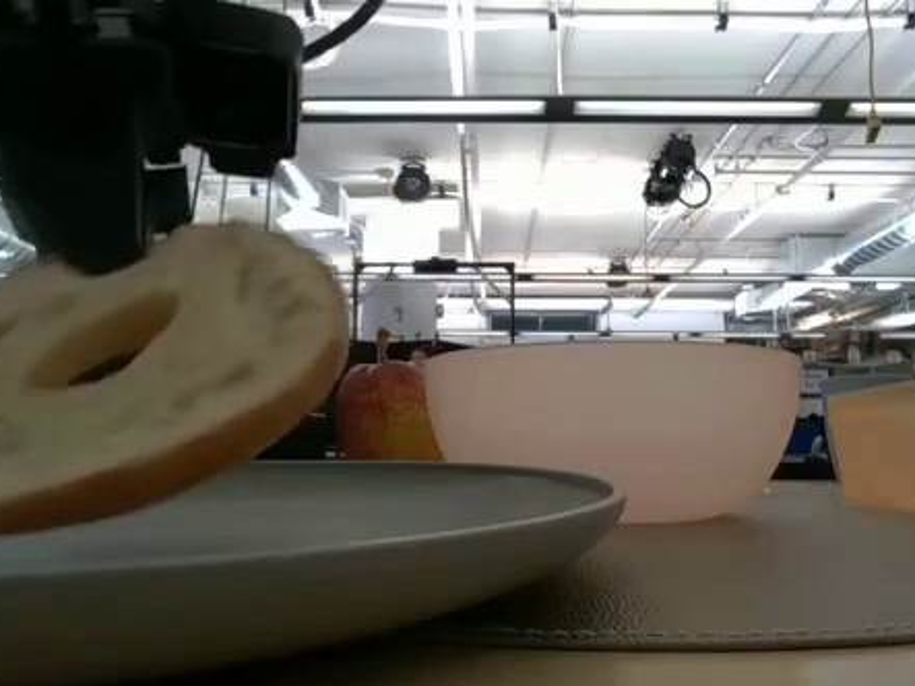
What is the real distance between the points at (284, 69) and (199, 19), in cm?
3.3
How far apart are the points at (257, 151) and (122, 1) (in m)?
0.07
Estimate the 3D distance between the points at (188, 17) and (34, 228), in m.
0.10
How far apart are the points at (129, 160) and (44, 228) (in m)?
0.04
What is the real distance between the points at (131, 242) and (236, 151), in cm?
11.0
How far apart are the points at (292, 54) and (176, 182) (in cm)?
6.4
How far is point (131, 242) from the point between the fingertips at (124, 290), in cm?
1.4
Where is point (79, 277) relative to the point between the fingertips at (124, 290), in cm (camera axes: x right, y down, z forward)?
-1.9, -0.5, 1.0
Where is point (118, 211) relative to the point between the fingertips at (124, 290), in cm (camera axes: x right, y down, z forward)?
-0.2, -2.3, 0.0
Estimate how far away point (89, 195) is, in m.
0.20
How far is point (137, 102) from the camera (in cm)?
20.8
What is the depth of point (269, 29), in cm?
25.3
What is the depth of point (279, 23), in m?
0.26
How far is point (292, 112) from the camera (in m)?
0.27
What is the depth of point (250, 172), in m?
0.30
